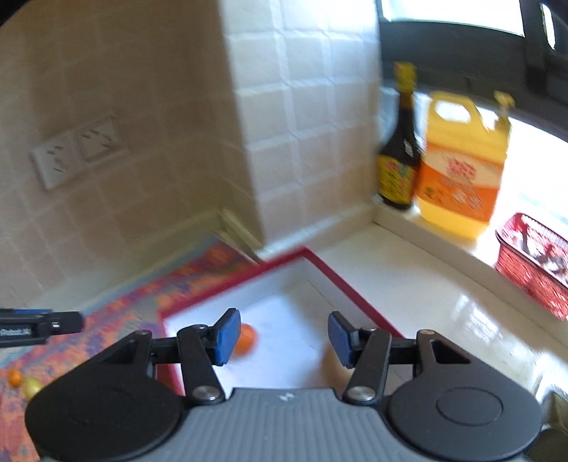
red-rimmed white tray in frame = yes
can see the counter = yes
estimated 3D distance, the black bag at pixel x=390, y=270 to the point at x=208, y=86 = can't see any black bag
